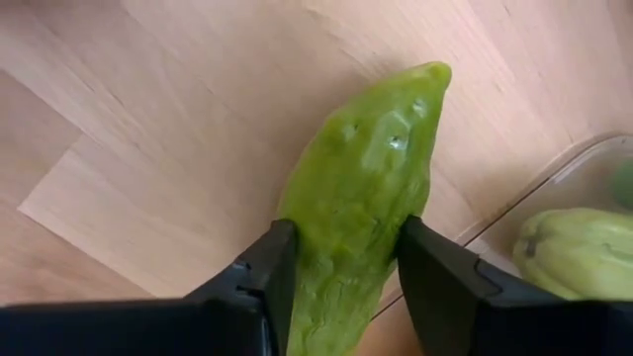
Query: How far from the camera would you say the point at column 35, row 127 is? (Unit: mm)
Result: 120 mm
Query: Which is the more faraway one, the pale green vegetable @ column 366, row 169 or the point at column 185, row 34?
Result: the point at column 185, row 34
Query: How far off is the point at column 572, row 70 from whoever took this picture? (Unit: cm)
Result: 12.8 cm
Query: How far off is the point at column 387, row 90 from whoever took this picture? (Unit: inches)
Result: 3.7 in
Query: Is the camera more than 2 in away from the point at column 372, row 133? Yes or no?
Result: yes
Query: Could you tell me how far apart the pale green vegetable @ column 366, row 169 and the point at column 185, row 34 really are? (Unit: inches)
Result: 3.1 in
